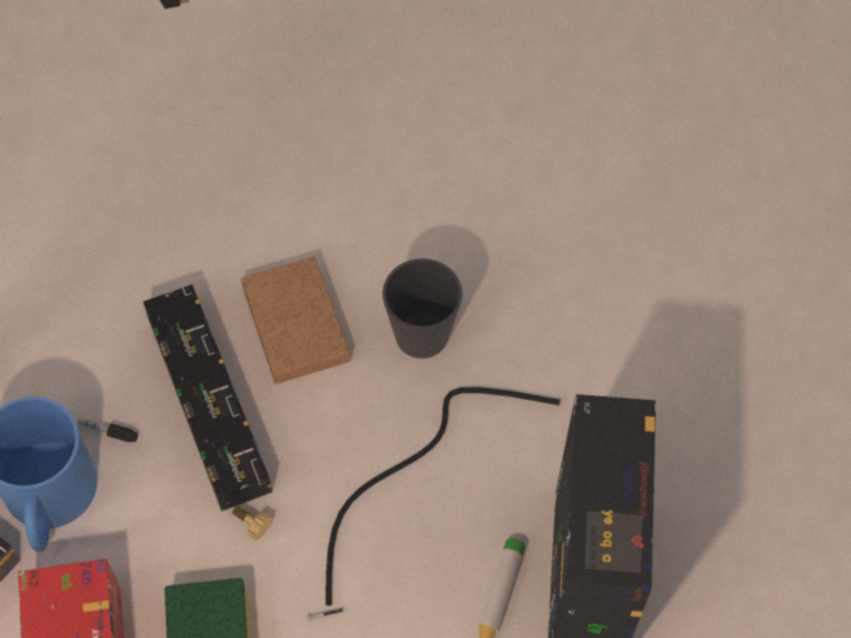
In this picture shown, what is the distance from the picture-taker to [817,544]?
1468 millimetres

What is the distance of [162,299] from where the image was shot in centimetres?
153.0

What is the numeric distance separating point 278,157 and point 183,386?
0.274m

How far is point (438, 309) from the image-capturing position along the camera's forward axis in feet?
5.092

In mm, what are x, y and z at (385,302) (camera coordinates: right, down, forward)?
(-35, -14, 1482)

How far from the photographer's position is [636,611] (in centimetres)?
128.6

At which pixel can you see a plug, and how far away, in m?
[111,430], 1.499 m

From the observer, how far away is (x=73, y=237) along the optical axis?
1.601 meters

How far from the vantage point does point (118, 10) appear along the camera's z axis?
1723mm

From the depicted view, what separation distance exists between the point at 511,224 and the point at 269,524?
0.372 metres

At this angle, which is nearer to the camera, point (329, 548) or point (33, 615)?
point (33, 615)

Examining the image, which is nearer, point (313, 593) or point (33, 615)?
point (33, 615)

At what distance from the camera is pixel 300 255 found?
62.78 inches

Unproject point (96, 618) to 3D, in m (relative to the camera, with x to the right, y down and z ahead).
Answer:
(-0.263, 0.239, 1.357)

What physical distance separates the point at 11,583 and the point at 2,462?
0.104m

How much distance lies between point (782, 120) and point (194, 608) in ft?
2.436

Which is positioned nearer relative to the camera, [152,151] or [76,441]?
[76,441]

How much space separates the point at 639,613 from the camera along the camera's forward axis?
1289 millimetres
